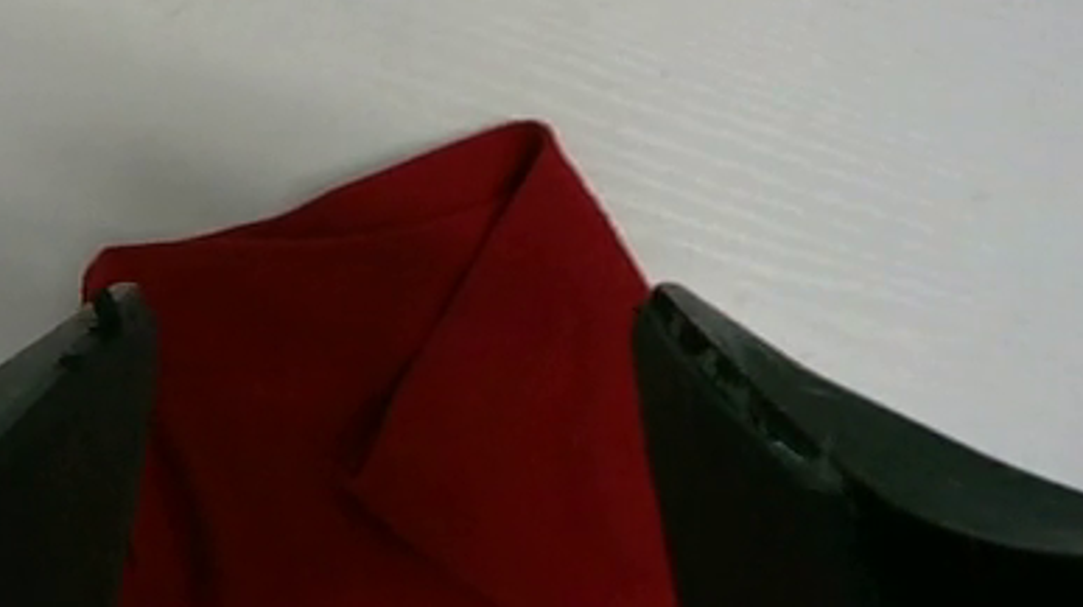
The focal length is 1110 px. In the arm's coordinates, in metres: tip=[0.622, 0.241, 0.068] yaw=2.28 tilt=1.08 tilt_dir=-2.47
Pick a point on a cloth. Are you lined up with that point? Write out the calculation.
Cloth: at (401, 580)
Going straight down, the gripper lands at: (365, 350)
Offset right in the image ≈ 0.007 m
Offset up in the image ≈ -0.043 m
Image right, in the arm's axes = (cos(yaw), sin(yaw)) = (cos(2.28), sin(2.28)) = (-0.651, 0.759)
Image up, in the arm's axes = (-sin(yaw), cos(yaw)) = (-0.759, -0.651)
Move = offset right × image right + offset up × image up = 0.007 × (-0.651, 0.759) + (-0.043) × (-0.759, -0.651) = (0.028, 0.033) m
New position = tip + move = (0.622, 0.241) + (0.028, 0.033) = (0.650, 0.274) m
Length of the move = √(0.028² + 0.033²) = 0.043 m
Lined up (within 0.02 m)? 0.043 ≥ 0.02, so no
